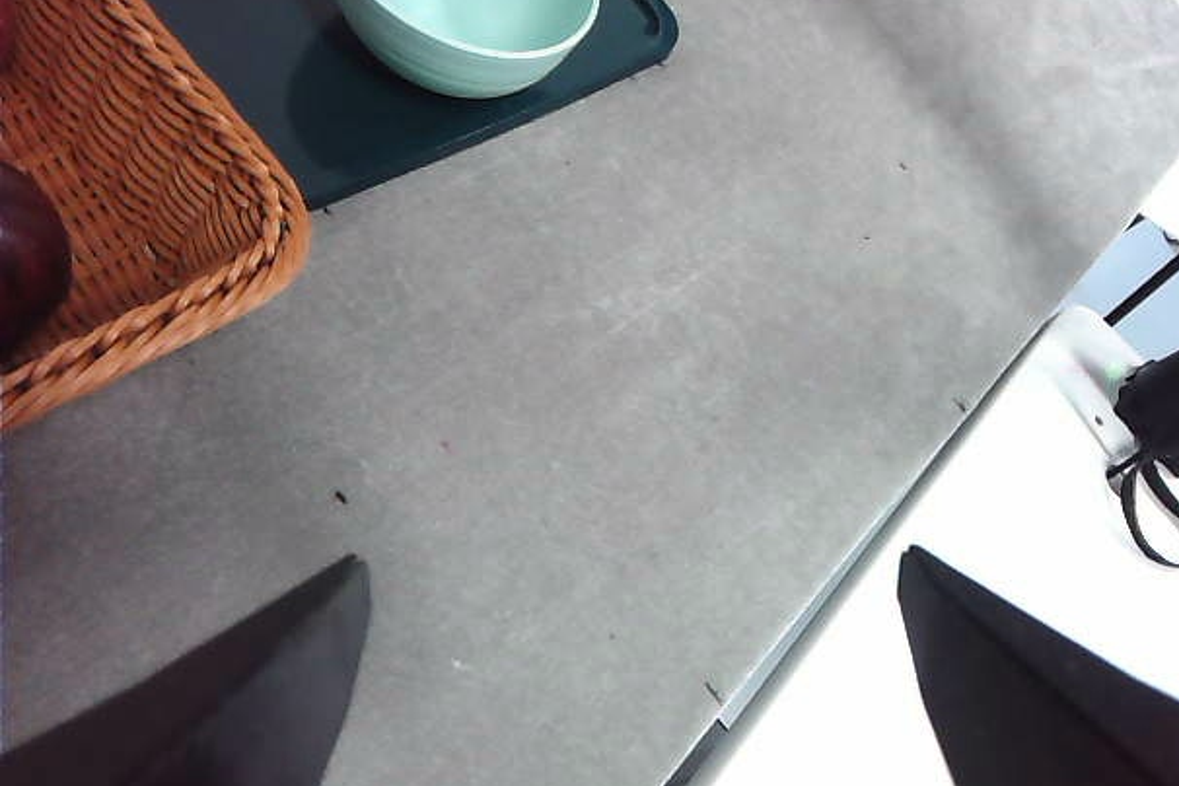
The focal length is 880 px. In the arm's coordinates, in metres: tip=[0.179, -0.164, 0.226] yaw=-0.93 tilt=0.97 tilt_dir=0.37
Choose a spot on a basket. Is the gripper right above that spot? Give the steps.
Basket: pixel (137, 187)
Spot straight below the gripper: (410, 774)
Error right in the image ≈ -0.125 m
Error up in the image ≈ 0.177 m
Image right, in the arm's axes = (cos(yaw), sin(yaw)) = (cos(-0.93), sin(-0.93)) = (0.598, -0.802)
Image up, in the arm's axes = (-sin(yaw), cos(yaw)) = (0.802, 0.598)
Move = error right × image right + error up × image up = -0.125 × (0.598, -0.802) + 0.177 × (0.802, 0.598) = (0.067, 0.206) m
Goal = tip + move = (0.179, -0.164) + (0.067, 0.206) = (0.246, 0.042) m
Length of the move = √(0.067² + 0.206²) = 0.217 m
Lined up (within 0.02 m)? 0.217 ≥ 0.02, so no
